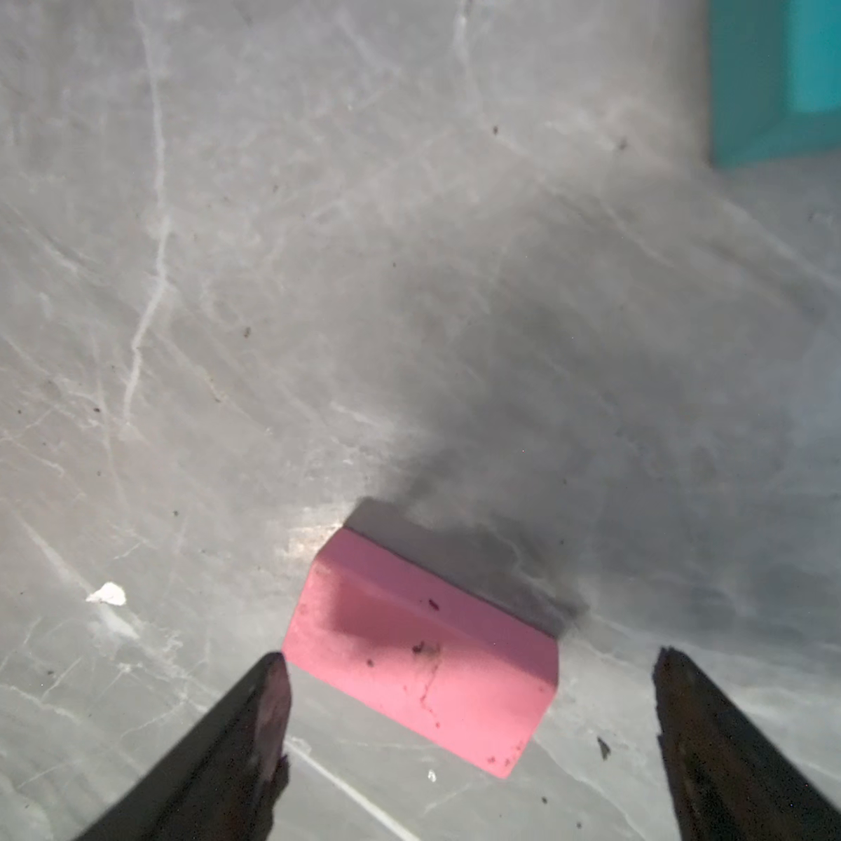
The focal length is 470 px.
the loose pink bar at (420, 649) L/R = Left.
